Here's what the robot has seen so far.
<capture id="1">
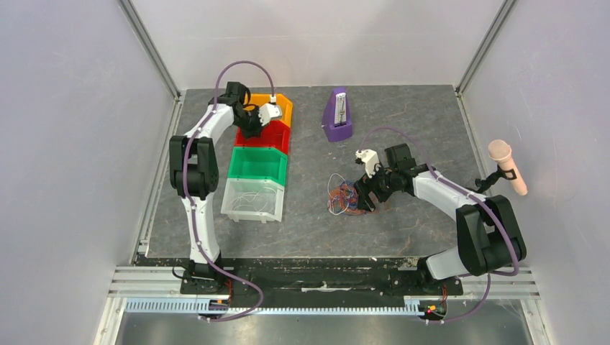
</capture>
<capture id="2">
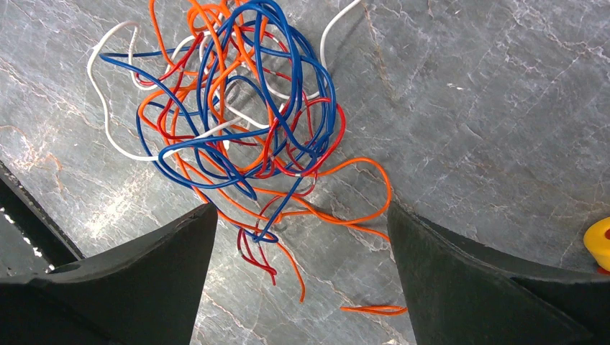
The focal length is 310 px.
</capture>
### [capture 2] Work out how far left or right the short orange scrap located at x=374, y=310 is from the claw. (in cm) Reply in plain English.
Best guess: 4 cm to the right.

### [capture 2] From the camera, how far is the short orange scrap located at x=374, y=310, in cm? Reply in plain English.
Around 19 cm.

